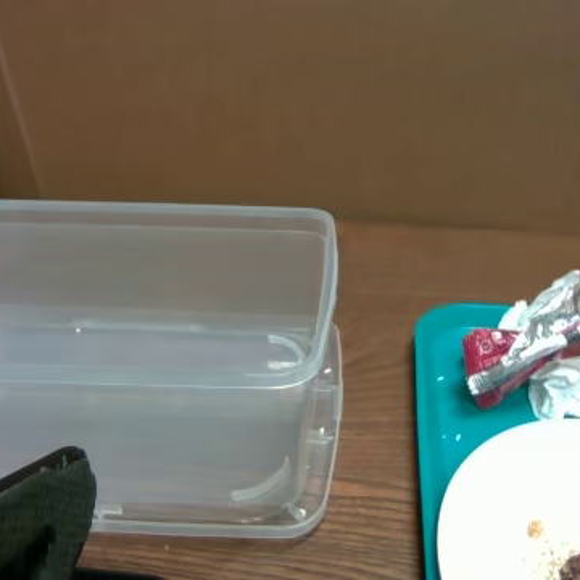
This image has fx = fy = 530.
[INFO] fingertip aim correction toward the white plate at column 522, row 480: right 3.8 inches / down 5.7 inches
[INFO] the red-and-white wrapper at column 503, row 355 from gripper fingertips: 10.0 inches
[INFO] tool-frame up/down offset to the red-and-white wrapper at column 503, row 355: down 4.3 inches
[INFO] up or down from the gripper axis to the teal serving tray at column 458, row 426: down
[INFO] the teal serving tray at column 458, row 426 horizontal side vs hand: right
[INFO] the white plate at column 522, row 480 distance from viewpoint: 11.2 inches
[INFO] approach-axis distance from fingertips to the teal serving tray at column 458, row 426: 7.4 inches
